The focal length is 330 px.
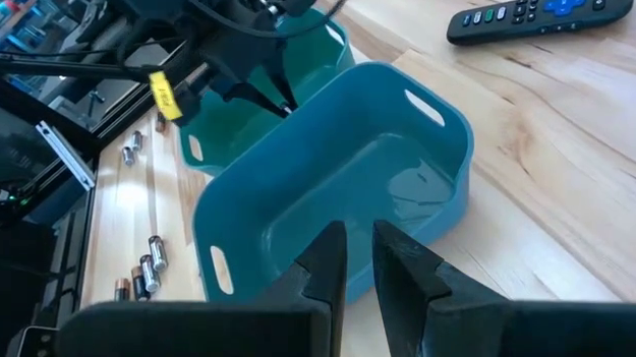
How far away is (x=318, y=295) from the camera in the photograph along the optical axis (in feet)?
0.199

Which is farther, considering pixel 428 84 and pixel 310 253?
pixel 428 84

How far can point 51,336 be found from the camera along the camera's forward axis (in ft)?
1.279

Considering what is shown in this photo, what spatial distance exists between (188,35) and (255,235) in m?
0.191

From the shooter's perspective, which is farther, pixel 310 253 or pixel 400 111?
pixel 400 111

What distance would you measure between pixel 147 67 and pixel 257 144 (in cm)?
50.0

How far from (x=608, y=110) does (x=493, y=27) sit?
4.89 inches

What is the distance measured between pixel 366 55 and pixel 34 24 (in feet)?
14.832

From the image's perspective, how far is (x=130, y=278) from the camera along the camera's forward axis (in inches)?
16.50

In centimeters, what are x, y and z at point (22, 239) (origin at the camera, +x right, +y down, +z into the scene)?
(-164.0, 33.9, 185.3)

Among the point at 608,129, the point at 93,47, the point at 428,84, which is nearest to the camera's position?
the point at 608,129

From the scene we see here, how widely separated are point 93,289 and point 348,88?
1.425 ft

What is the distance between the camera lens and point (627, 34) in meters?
0.254

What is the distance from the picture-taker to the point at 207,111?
0.419 metres

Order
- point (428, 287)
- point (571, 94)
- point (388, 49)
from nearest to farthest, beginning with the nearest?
point (428, 287) → point (571, 94) → point (388, 49)

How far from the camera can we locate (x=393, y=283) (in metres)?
0.079

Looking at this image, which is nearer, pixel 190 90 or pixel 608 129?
pixel 608 129

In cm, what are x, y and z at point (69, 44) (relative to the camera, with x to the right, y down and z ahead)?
(-78.9, -42.6, 106.0)

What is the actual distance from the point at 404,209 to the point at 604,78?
18.0 cm

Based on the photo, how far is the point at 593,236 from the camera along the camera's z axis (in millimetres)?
197

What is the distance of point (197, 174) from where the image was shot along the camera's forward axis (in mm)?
467

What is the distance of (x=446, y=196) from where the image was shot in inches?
10.14

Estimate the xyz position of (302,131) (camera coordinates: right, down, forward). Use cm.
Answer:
(-1.3, -4.1, 29.4)
